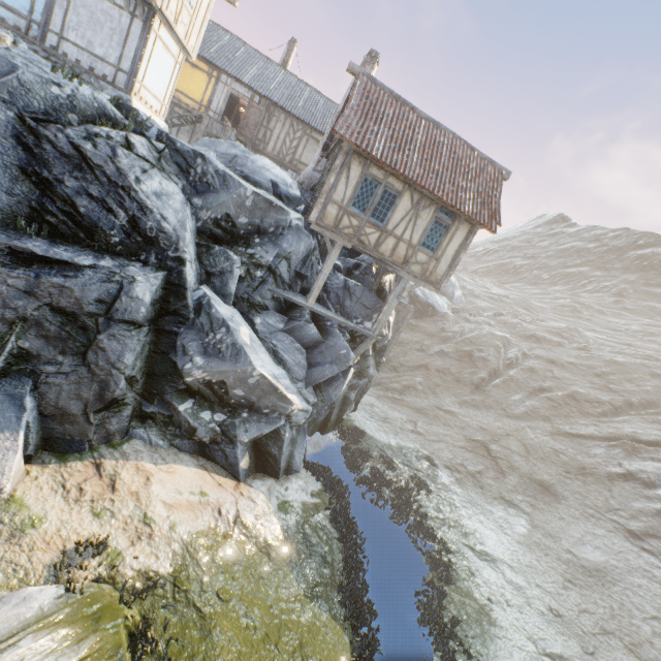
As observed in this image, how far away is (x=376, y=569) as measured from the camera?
38.7 ft

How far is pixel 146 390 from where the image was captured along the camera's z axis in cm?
953

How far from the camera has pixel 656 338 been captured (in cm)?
5006

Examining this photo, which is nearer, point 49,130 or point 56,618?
point 56,618

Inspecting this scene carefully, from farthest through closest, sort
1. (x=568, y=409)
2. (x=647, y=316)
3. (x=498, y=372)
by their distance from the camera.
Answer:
(x=647, y=316)
(x=498, y=372)
(x=568, y=409)

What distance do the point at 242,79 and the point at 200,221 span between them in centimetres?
1577

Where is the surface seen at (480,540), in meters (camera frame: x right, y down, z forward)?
(7.04, 9.84, 15.48)

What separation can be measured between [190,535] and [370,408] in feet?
58.0

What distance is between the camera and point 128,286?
777cm

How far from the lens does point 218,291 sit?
11.1 meters

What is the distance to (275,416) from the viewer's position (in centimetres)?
1219

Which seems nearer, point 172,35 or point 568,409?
point 172,35

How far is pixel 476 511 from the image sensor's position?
17266 mm

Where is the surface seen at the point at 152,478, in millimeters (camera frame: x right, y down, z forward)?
(-4725, 3931, 8766)

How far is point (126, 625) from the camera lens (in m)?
5.93

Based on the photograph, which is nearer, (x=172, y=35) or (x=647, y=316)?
(x=172, y=35)

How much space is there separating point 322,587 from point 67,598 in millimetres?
6545

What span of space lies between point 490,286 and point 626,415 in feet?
159

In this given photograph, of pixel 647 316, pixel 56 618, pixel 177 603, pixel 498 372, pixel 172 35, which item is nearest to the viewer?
pixel 56 618

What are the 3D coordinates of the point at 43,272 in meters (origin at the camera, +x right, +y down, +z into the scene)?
(-5.99, -1.22, 6.91)

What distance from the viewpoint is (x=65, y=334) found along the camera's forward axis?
24.0ft

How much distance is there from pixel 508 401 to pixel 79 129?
3215 cm

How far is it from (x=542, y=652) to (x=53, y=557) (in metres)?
14.8
